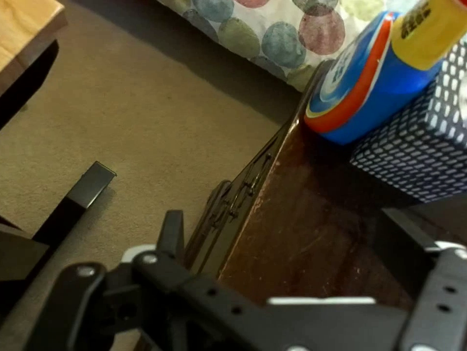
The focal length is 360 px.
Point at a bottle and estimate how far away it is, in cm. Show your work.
Location: (385, 67)
Endpoints: (365, 29), (425, 87)
Size in the image = √((425 − 365)² + (87 − 29)²) = 83 px
True size ≈ 7.8 cm
Depth = focal length × true size ÷ size in the image = 360 × 7.8 ÷ 83 = 33.8 cm
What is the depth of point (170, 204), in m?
1.14
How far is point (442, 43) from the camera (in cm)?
27.8
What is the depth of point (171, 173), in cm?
116.0
